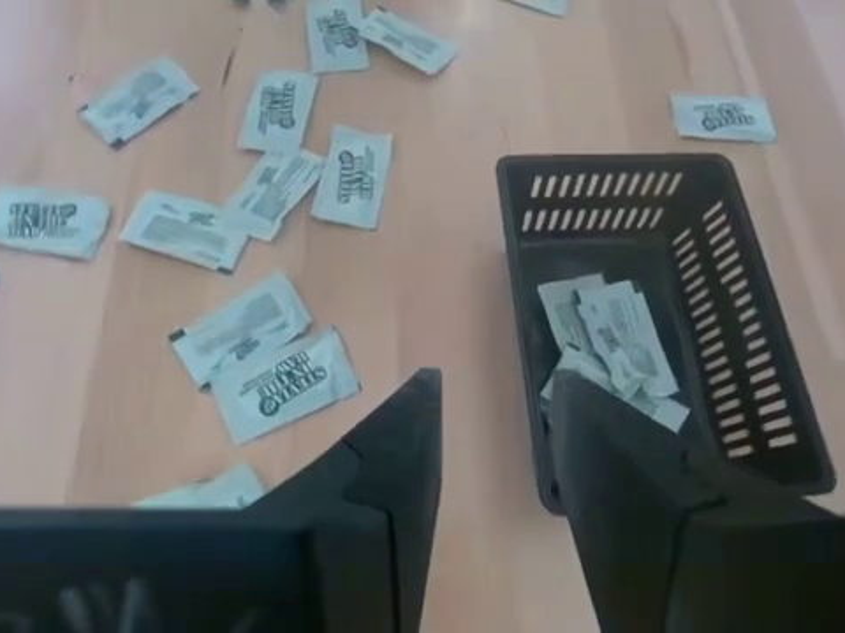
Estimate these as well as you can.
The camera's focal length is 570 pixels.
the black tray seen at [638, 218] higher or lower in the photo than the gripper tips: Higher.
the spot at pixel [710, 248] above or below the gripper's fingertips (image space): Above.
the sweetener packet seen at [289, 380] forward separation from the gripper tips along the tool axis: 0.144 m.
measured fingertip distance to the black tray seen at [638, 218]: 0.223 m.
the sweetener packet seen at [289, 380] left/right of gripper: Left.
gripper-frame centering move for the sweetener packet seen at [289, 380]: 0.081 m left, 0.065 m down.
